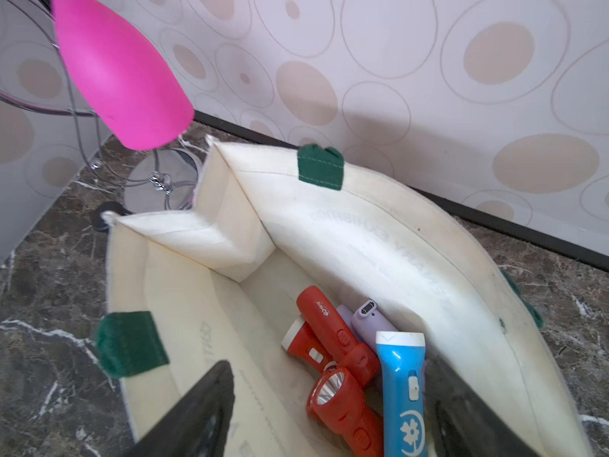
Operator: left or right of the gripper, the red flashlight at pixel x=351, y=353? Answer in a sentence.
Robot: Compared with the jaws, the red flashlight at pixel x=351, y=353 is off to the right.
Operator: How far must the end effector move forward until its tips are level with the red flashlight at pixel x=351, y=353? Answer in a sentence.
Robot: Along where the gripper points, the separation between its tips and the red flashlight at pixel x=351, y=353 is 131 mm.
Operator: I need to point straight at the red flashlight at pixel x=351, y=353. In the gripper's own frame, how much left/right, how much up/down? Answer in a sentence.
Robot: The sideways and vertical offset from the gripper's axis to the red flashlight at pixel x=351, y=353 is 24 mm right and 153 mm down.
